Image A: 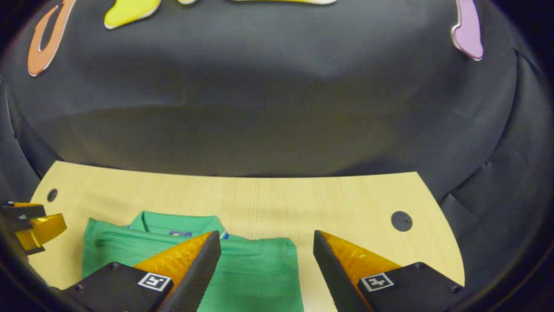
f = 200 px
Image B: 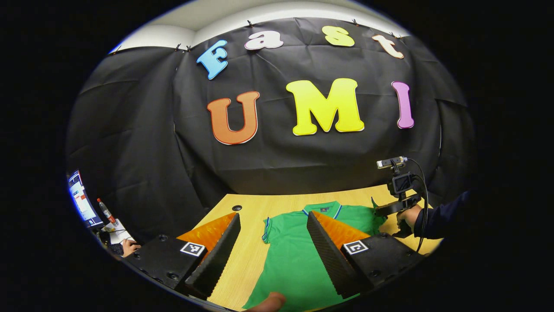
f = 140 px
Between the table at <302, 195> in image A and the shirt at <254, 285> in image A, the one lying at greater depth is the table.
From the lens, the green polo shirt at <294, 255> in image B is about 32.4 centimeters away.
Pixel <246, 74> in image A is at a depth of 22.9 centimeters.
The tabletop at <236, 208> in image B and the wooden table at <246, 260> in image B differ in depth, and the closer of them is the wooden table.
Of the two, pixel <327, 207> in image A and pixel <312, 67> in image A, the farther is pixel <327, 207> in image A.
